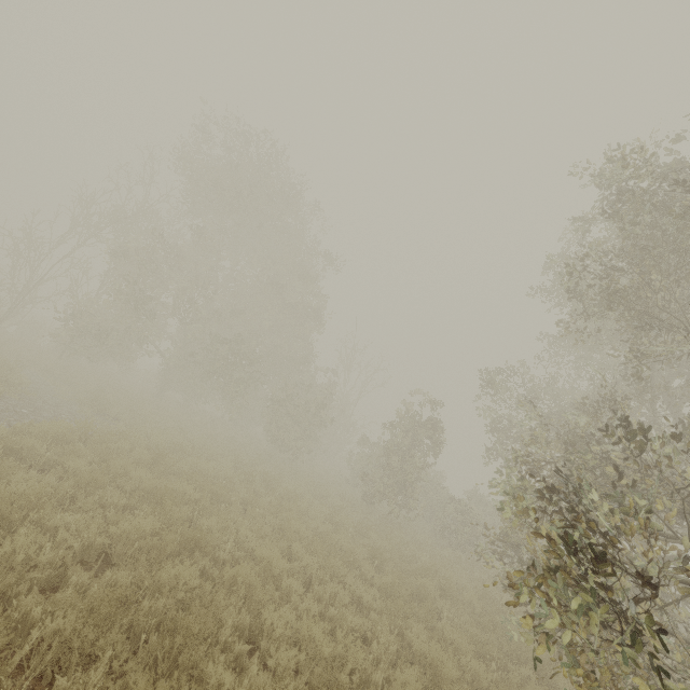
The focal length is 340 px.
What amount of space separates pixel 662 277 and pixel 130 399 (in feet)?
64.9

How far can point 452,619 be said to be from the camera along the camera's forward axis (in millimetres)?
8422

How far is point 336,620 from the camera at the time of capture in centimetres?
605

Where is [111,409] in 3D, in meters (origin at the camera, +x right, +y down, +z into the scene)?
(-9.74, 2.68, 14.40)

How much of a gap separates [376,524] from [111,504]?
37.4ft

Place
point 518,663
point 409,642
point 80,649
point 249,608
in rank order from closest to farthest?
point 80,649, point 249,608, point 409,642, point 518,663

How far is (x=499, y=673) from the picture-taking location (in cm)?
626

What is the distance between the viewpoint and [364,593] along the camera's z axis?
24.0 ft

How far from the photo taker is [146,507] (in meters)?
6.79

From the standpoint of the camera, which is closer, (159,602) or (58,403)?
(159,602)

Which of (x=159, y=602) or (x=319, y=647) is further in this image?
(x=319, y=647)

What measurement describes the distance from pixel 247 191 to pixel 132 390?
1379 centimetres

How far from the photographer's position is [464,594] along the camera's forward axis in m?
9.43

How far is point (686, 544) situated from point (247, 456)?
1536cm

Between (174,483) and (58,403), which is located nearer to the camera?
(174,483)

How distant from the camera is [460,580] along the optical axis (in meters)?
11.4

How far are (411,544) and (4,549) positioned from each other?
12.2 meters

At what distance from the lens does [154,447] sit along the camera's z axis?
1139 centimetres

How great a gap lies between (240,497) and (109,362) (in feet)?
68.3

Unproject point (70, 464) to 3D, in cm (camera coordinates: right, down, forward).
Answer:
(-546, 237, 687)

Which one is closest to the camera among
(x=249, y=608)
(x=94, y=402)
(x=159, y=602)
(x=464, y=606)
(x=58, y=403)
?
(x=159, y=602)

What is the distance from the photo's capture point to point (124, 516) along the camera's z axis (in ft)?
19.6

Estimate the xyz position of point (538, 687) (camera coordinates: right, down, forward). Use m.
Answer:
(3.42, 6.05, 6.10)
